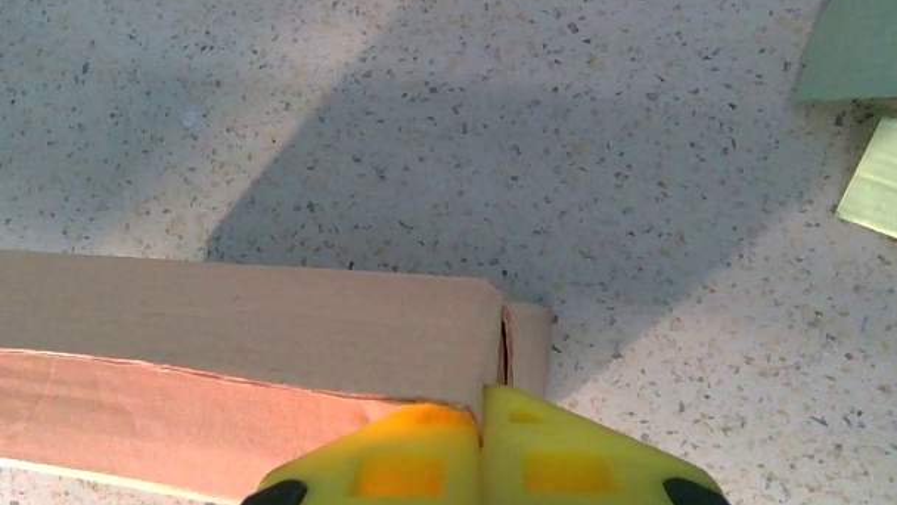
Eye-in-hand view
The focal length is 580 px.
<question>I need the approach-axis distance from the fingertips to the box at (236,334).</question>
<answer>0.016 metres</answer>
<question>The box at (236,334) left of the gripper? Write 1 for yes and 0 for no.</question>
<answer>1</answer>
